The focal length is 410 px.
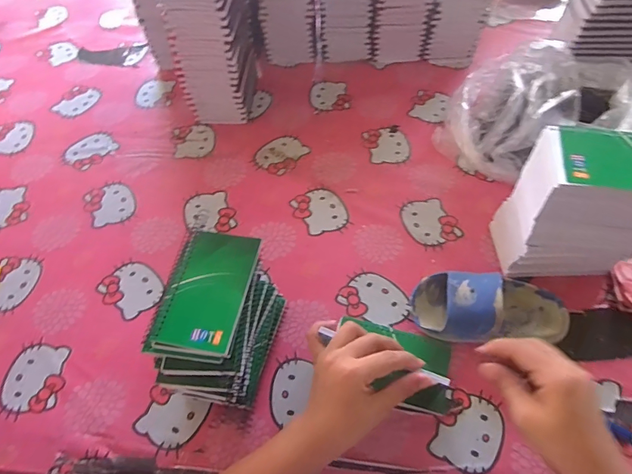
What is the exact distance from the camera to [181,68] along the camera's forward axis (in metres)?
0.638

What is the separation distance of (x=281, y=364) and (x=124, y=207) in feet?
1.131

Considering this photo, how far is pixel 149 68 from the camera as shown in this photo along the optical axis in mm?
815

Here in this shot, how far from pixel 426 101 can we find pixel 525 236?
13.79 inches

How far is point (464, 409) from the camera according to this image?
17.87 inches

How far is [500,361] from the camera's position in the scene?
0.363 m

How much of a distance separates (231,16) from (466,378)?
1.859 ft

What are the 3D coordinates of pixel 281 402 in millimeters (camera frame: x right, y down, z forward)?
(-39, 186, 466)

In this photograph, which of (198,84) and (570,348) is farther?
(198,84)

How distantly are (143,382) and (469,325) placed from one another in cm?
38.0

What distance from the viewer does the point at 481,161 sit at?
2.031 ft

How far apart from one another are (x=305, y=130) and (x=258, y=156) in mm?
93

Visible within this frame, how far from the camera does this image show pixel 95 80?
2.645 ft

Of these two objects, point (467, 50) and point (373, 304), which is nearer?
point (373, 304)

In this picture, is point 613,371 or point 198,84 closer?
point 613,371

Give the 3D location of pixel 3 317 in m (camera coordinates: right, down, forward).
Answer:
(-0.407, 0.105, 0.541)

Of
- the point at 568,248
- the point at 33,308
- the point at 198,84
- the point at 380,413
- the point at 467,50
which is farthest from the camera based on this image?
the point at 467,50

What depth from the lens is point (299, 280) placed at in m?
0.543

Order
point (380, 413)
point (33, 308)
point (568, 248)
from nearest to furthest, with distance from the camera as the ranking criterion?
point (380, 413)
point (568, 248)
point (33, 308)

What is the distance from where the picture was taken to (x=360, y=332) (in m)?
0.402

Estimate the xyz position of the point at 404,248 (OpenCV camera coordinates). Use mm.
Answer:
(121, 16, 568)

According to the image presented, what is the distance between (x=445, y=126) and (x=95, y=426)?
0.616 meters

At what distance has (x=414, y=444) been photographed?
436mm
